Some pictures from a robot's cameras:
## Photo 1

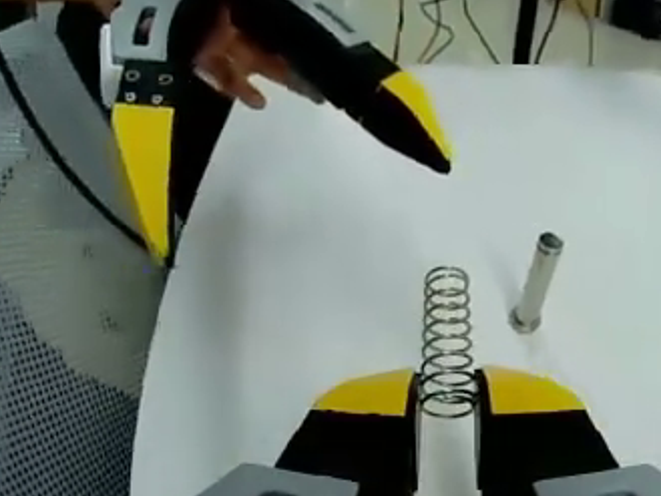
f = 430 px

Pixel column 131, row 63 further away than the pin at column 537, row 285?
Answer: No.
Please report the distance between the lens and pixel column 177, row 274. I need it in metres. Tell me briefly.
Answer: Close to 0.252m.
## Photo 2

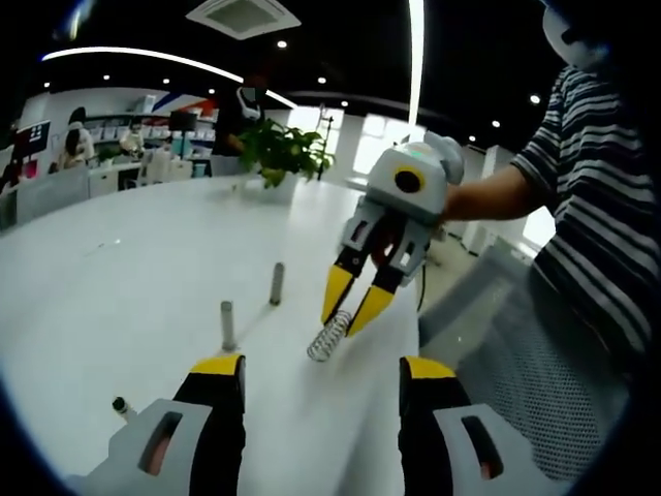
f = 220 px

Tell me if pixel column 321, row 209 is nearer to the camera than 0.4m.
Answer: No.
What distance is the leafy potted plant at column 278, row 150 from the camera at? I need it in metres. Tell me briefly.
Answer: It's 0.722m away.
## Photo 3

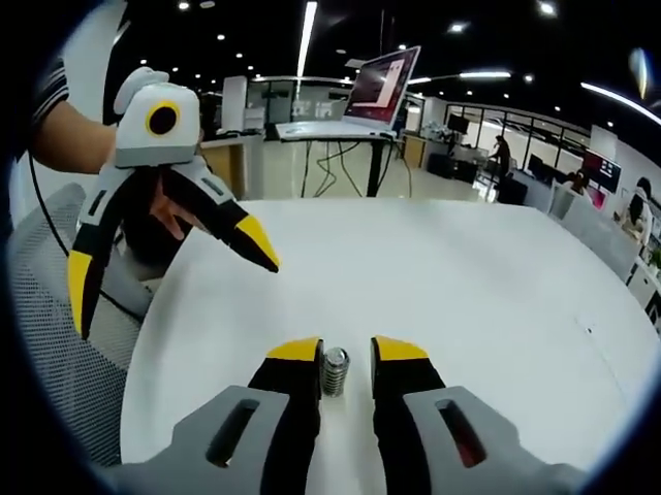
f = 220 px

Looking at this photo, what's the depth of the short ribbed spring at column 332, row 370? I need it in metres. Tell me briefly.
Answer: Close to 0.109m.
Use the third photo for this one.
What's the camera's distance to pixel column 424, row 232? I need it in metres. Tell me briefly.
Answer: It's about 0.375m away.
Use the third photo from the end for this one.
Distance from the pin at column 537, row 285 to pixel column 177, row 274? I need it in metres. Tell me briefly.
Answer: Roughly 0.202m.
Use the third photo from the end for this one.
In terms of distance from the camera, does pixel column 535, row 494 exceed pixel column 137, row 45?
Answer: No.
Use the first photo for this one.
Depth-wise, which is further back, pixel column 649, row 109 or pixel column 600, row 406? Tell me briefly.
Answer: That's pixel column 649, row 109.
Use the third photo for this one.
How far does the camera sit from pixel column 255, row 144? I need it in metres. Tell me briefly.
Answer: Its depth is about 1.979m.
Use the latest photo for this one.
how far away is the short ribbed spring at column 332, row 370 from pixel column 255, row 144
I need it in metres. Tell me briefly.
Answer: Roughly 2.339m in a straight line.
